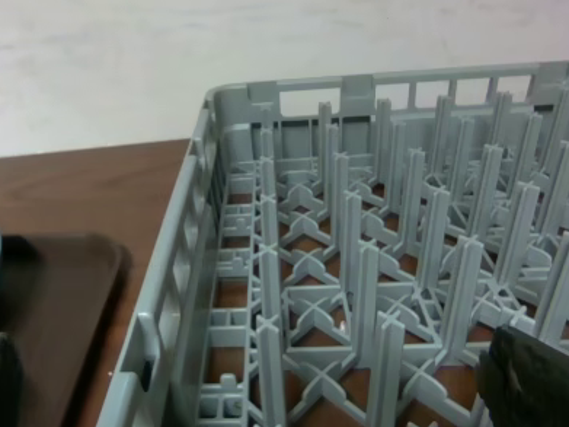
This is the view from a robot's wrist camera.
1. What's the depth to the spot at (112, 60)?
53.2 cm.
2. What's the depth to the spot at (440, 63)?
58.8 cm.
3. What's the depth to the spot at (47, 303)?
34.9 cm.
